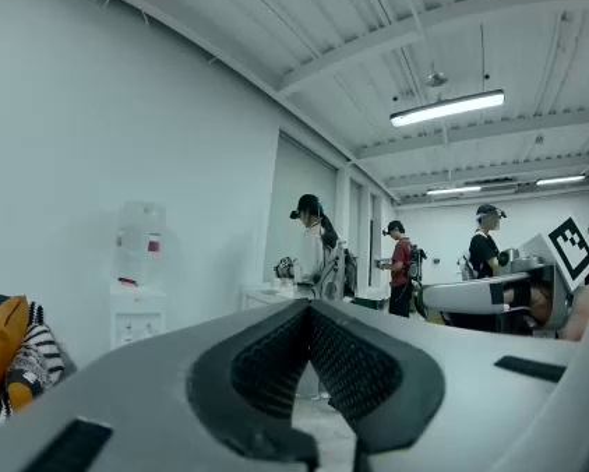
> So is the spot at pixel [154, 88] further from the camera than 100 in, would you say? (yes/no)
no
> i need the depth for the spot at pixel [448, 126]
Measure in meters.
2.312 m
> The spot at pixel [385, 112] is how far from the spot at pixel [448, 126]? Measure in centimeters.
101.7 cm
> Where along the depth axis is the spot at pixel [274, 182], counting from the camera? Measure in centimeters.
237.7 cm
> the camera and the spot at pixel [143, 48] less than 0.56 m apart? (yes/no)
no
